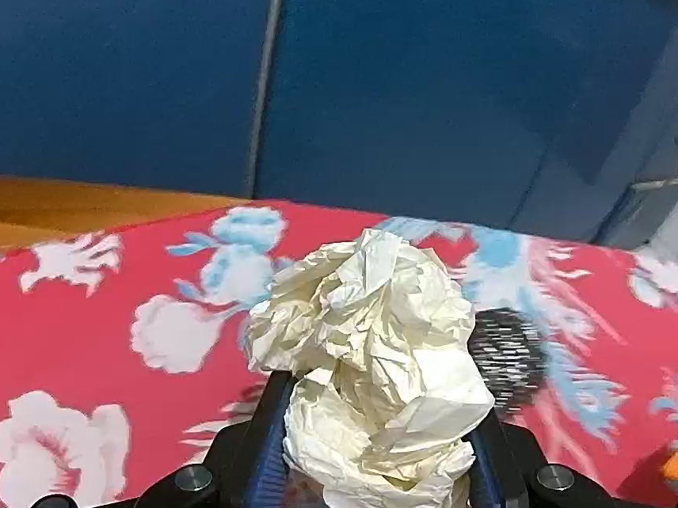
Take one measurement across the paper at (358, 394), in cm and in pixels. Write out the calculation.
Real size ≈ 4.1 cm
Edge pixels: (285, 422), (468, 353)
Size in the image = √((468 - 285)² + (422 - 353)²) = 196 px
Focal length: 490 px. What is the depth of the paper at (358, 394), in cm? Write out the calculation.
Distance = focal length · real size / size in the image = 490 · 4.1 / 196 = 10.2 cm
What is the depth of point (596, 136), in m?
0.77
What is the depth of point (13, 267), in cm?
17.8
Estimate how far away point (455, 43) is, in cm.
48.5
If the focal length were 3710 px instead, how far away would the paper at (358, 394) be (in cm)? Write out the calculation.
Distance = focal length · real size / size in the image = 3710 · 4.1 / 196 = 77.6 cm
